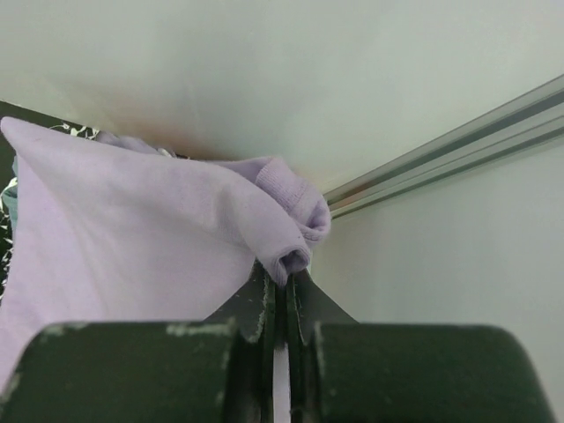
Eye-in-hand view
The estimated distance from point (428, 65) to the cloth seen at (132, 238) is 20.6 cm.
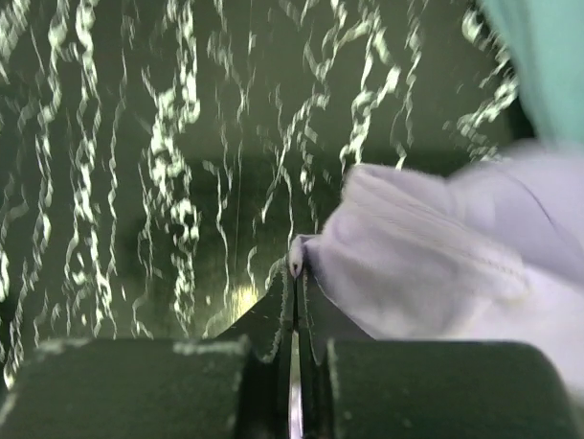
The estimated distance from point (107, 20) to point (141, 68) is 8.3 cm.
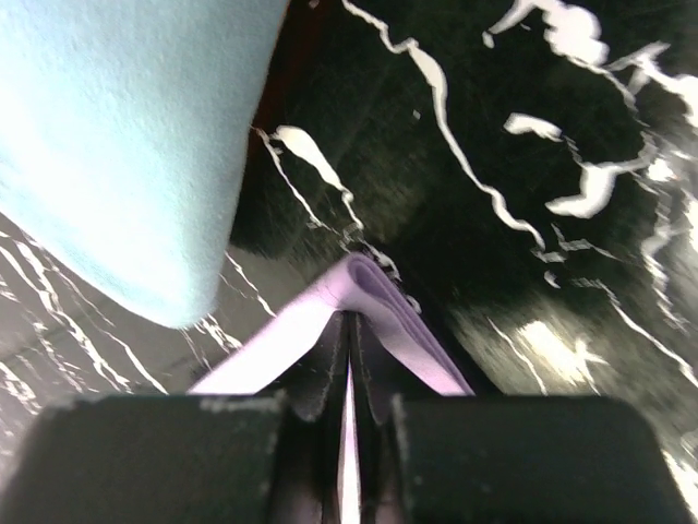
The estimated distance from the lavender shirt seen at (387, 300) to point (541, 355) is 4.9 cm.
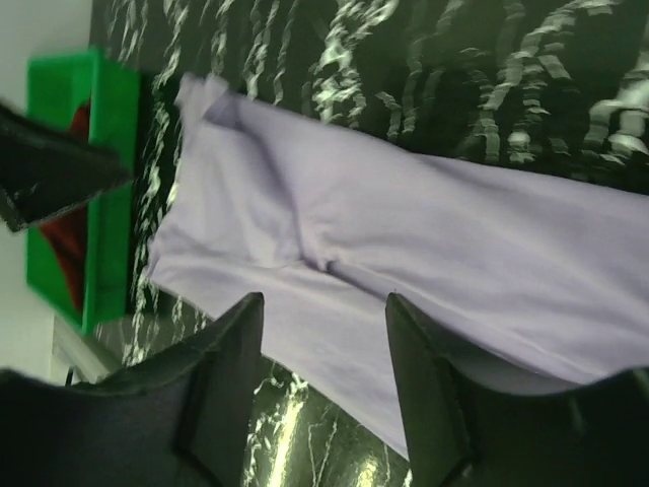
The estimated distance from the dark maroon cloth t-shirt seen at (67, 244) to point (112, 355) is 22.8 cm.
